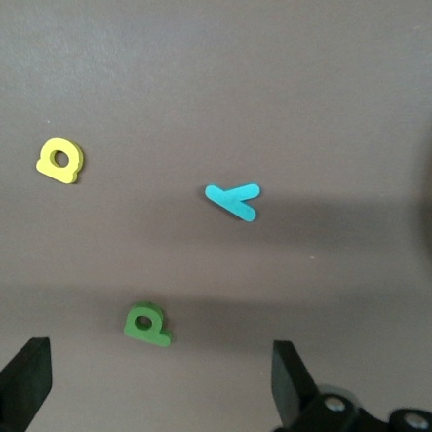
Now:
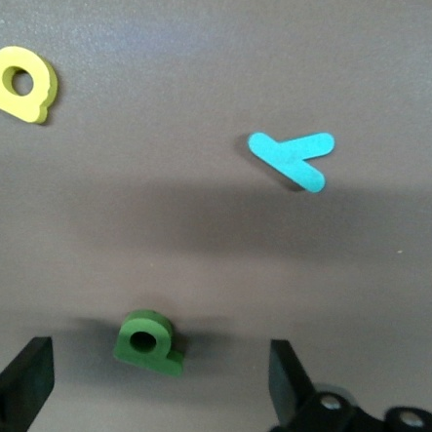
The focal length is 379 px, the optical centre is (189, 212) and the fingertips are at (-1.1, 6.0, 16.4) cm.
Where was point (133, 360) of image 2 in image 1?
[136, 335]
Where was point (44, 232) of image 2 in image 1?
[76, 251]
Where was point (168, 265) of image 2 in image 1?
[158, 271]
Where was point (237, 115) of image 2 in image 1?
[198, 173]
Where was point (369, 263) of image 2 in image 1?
[292, 266]
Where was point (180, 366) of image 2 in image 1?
[169, 338]
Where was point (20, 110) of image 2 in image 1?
[60, 176]
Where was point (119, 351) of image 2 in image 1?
[127, 329]
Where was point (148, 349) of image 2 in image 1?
[146, 327]
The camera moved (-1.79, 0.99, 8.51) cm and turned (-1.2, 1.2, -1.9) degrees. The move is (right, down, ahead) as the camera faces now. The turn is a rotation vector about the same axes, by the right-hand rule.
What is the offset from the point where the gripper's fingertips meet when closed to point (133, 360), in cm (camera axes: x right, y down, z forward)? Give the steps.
In image 1: (136, 335)
Lens distortion: small
Corrected for the turn = (136, 335) rotated by (1.2, -1.2, 1.9) degrees = (124, 325)
Parallax in y = 325 - 360 = -35 px
Pixels from centre = 325 - 212 = 113 px
Depth = (focal length * move down - pixels from centre * move ahead) / parallax = (379 * 0.99 - 113 * 8.51) / (-35) = (375.21 - 961.63) / (-35) = -586.42 / (-35) = 16.8 cm
Right of the camera = (x - centre x) * depth / focal length = (133 - 189) * 16.8 / 379 = -2.5 cm
Down from the camera = (y - centre y) * depth / focal length = (360 - 212) * 16.8 / 379 = 6.6 cm
From the fingertips = (right, down, depth) - fingertips = (-2.5, 6.6, 16.8) - (-1.1, 6.0, 16.4) = (-1.4, 0.6, 0.4) cm
Between the fingers? yes
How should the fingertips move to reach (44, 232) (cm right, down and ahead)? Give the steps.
In image 1: (76, 251)
Lens distortion: small
Corrected for the turn = (76, 251) rotated by (1.2, -1.2, 1.9) degrees = (66, 239)
Parallax in x = 66 - 44 = 22 px
Pixels from centre = 66 - 189 = -123 px
Depth = (focal length * move right - pixels from centre * move ahead) / parallax = (379 * (-1.79) - (-123) * 8.51) / 22 = (-678.41 - (-1046.73)) / 22 = 368.32 / 22 = 16.7 cm
Right of the camera = (x - centre x) * depth / focal length = (44 - 189) * 16.7 / 379 = -6.4 cm
Down from the camera = (y - centre y) * depth / focal length = (232 - 212) * 16.7 / 379 = 0.9 cm
From the fingertips = (right, down, depth) - fingertips = (-6.4, 0.9, 16.7) - (-1.1, 6.0, 16.4) = (-5.3, -5.1, 0.3) cm
Between the fingers? no
